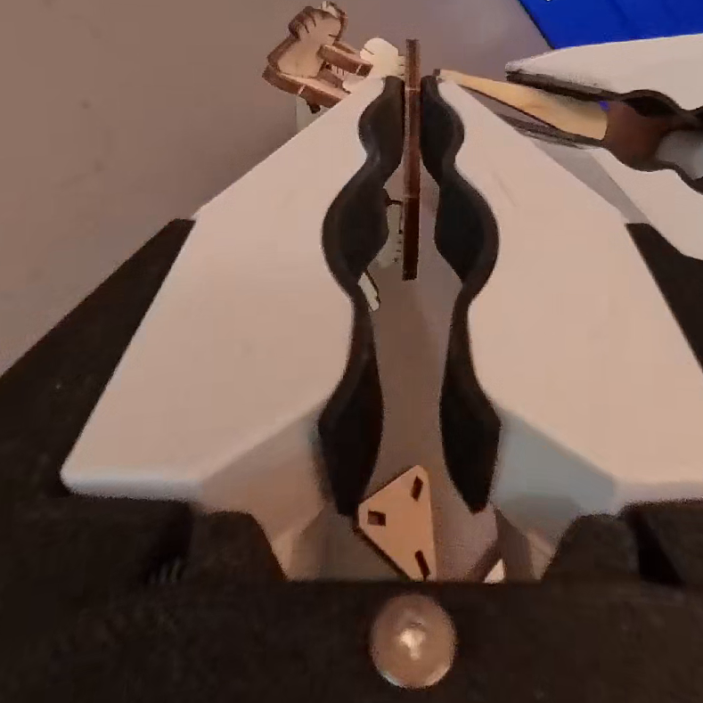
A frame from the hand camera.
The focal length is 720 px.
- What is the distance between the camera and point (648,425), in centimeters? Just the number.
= 7.1
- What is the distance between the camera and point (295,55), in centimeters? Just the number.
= 13.2
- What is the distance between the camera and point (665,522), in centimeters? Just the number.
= 6.6
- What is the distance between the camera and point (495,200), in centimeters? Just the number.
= 9.5
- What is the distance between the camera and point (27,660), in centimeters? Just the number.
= 5.9
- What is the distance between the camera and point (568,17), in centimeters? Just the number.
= 41.1
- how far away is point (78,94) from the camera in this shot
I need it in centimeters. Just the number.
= 16.9
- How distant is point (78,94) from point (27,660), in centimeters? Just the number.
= 14.4
